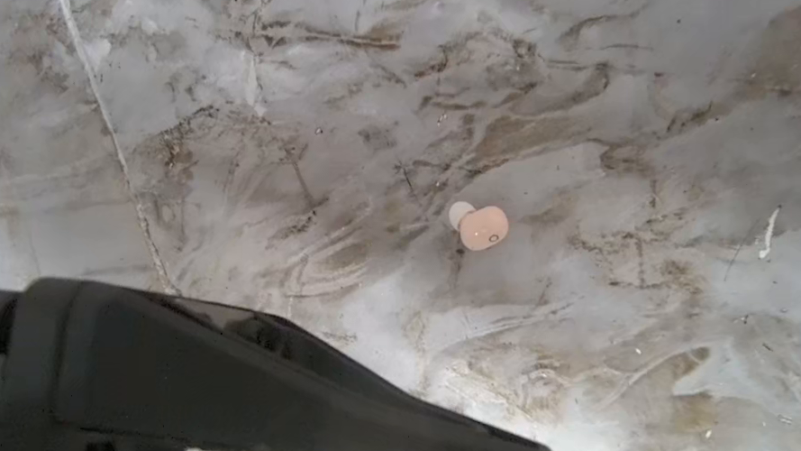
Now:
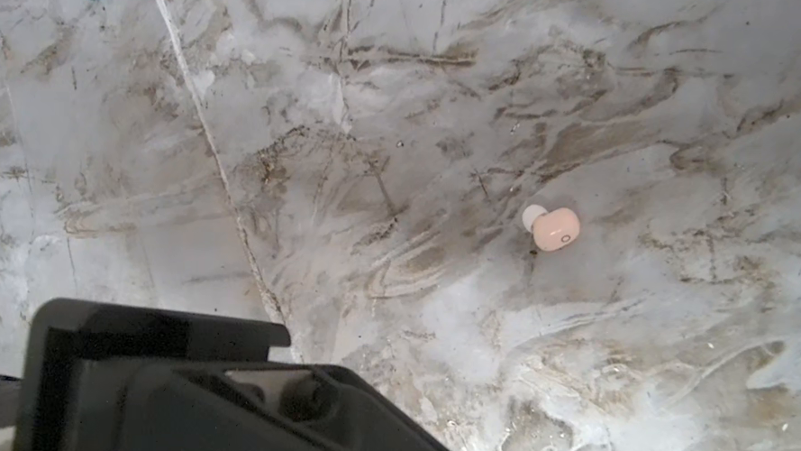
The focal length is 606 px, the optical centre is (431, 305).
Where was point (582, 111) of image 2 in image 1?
[512, 104]
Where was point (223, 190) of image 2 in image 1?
[120, 174]
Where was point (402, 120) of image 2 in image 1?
[321, 104]
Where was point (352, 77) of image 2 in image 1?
[267, 54]
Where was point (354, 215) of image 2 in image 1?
[268, 206]
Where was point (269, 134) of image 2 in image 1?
[174, 114]
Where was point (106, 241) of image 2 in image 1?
out of view
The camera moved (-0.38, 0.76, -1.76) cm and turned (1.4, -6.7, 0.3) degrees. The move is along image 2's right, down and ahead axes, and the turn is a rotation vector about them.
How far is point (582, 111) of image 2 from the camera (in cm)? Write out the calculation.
Match in image 1: (512, 104)
Lens distortion: small, but non-square pixels can throw off triangulation
Depth ≈ 28.3 cm
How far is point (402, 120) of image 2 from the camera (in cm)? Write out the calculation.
Match in image 1: (321, 104)
Lens distortion: small, but non-square pixels can throw off triangulation
Depth ≈ 32.5 cm
